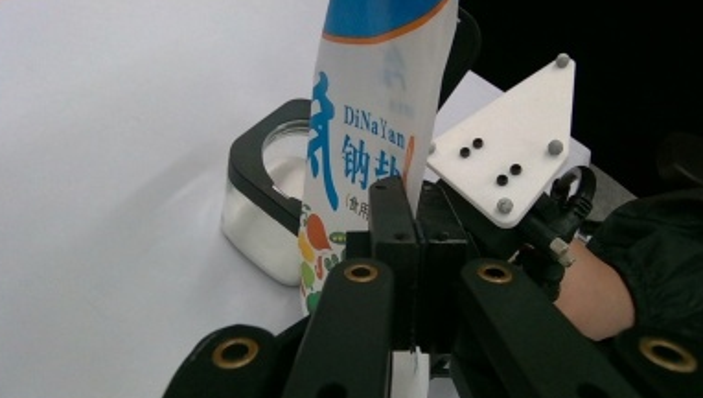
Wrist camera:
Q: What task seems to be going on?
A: Handling a bag of salt, perhaps to fill a container
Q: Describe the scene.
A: A black gripper is in front of an upright white and blue salt bag with Chinese text and colorful pictures on it. Behind the bag is a clear container with a black rim and white contents, on a white surface. On the right are a white triangular plate with small grey balls, a dark device and part of a person's arm in a black sleeve.
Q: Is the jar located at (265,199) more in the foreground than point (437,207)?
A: No
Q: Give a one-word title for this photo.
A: Salt
